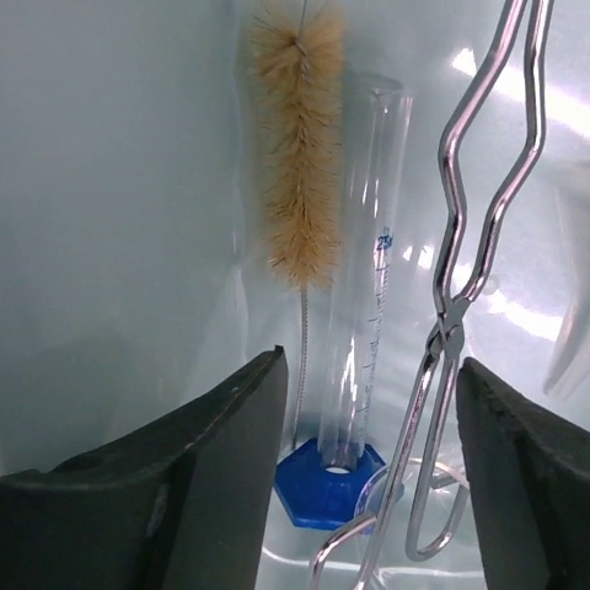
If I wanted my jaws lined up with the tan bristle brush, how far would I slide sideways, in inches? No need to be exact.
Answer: left by 1
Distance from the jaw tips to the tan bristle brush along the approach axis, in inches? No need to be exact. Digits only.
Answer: 3
